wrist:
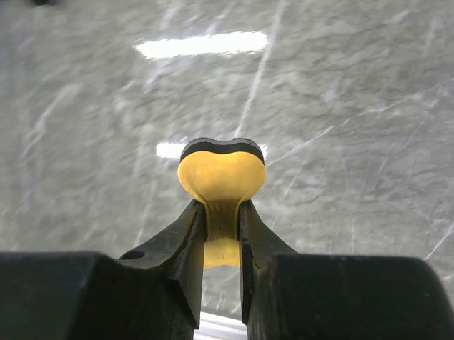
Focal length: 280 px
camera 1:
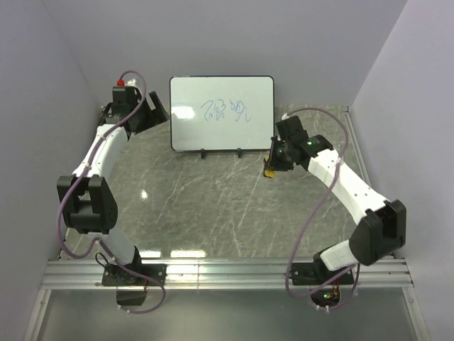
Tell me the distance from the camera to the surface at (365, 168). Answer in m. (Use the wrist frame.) 0.269
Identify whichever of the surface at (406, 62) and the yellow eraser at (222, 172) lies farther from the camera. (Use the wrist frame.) surface at (406, 62)
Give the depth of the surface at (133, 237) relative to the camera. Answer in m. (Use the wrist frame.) 0.397
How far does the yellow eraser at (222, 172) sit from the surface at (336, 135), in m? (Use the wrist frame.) 0.183
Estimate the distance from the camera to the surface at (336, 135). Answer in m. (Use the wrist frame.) 0.266
